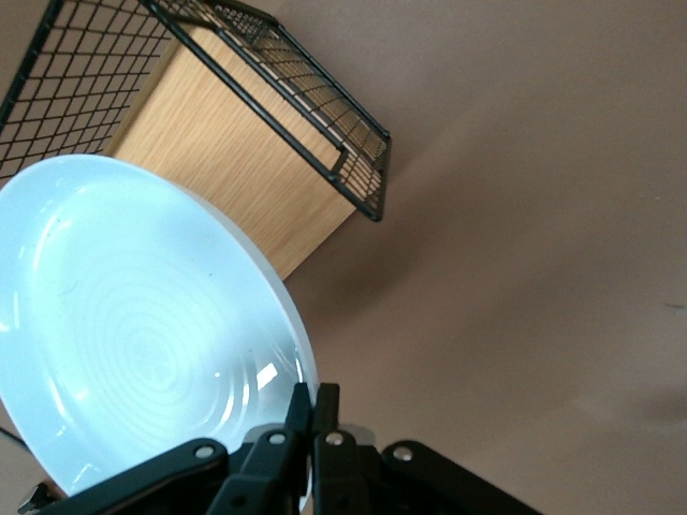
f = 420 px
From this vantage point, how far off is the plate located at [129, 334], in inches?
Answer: Approx. 7.8in
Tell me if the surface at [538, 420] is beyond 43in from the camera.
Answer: No
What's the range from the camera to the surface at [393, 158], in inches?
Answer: Approx. 16.6in
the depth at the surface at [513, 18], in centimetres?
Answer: Approx. 35.9cm
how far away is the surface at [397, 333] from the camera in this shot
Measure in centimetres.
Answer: Approx. 51.3cm
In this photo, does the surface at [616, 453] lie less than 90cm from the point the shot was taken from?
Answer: Yes
